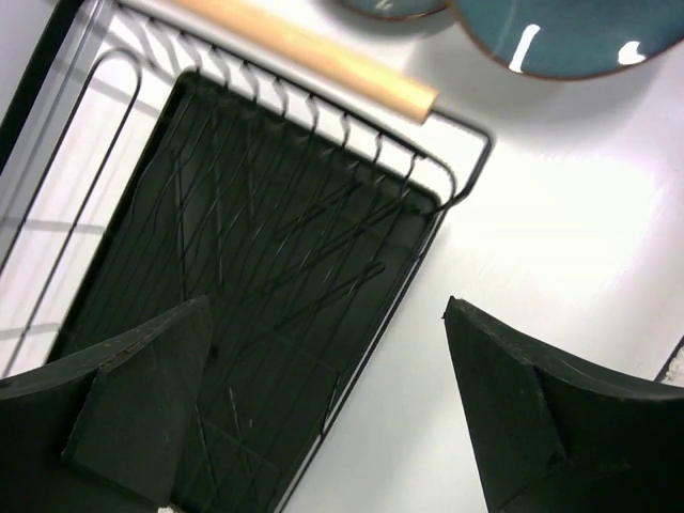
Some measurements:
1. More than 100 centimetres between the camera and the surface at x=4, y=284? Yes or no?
no
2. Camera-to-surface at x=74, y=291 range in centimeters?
49.0
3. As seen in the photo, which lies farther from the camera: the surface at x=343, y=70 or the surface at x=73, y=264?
surface at x=73, y=264
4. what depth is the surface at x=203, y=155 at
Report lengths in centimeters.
44.1
